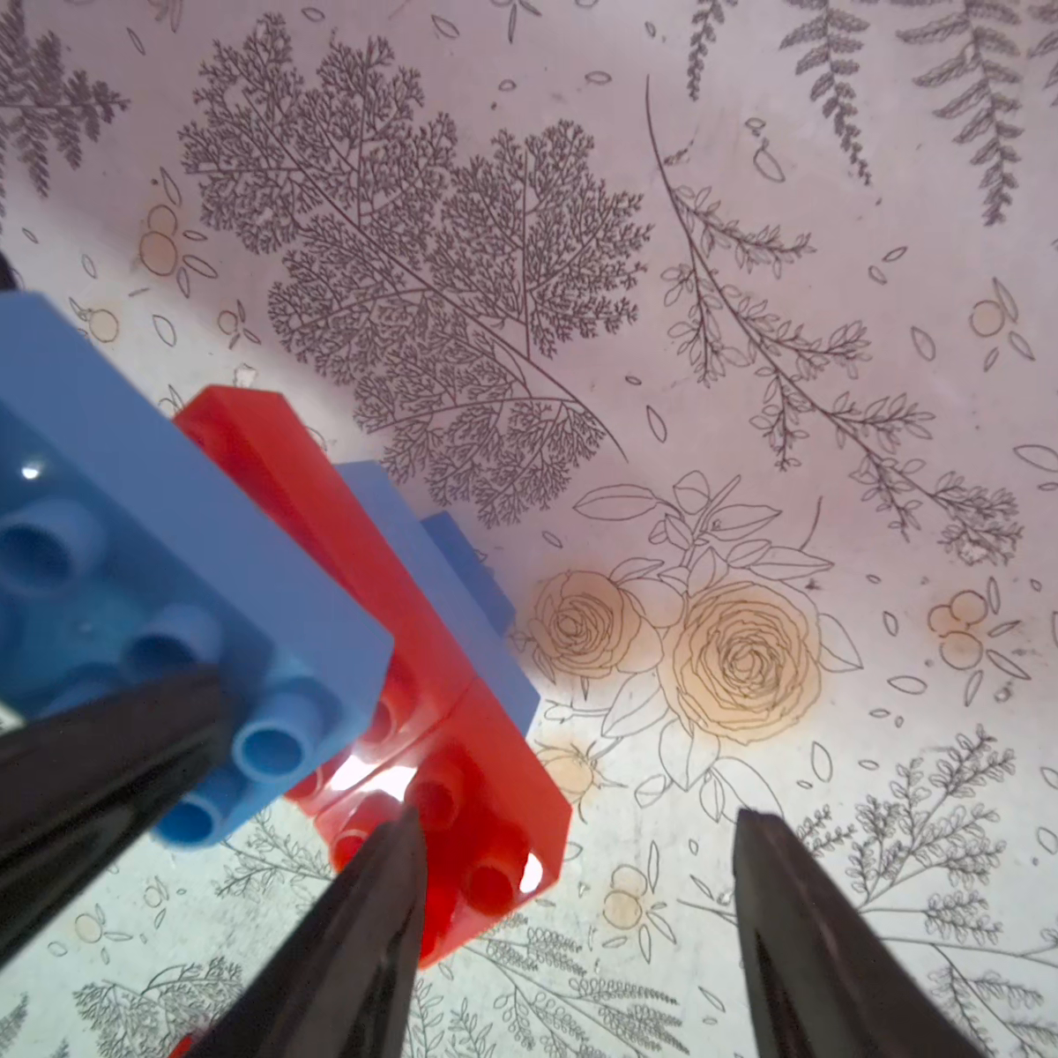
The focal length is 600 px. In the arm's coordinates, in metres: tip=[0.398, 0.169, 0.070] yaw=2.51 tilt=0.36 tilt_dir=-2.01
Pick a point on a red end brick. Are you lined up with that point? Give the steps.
Red end brick: pixel (480, 823)
Spot straight below the gripper: (612, 708)
Gap right in the image ≈ -0.021 m
Gap up in the image ≈ 0.005 m (as if seen from straight overhead; perspective puts the point's pixel below the landing spot)
Image right, in the arm's axes = (cos(yaw), sin(yaw)) = (cos(2.51), sin(2.51)) = (-0.807, 0.590)
Image up, in the arm's axes = (-sin(yaw), cos(yaw)) = (-0.590, -0.807)
Move = gap right × image right + gap up × image up = -0.021 × (-0.807, 0.590) + 0.005 × (-0.590, -0.807) = (0.014, -0.016) m
Target = tip + move = (0.398, 0.169) + (0.014, -0.016) = (0.412, 0.153) m
Distance to move = √(0.014² + (-0.016)²) = 0.021 m
Lined up (within 0.02 m)? 0.021 ≥ 0.02, so no
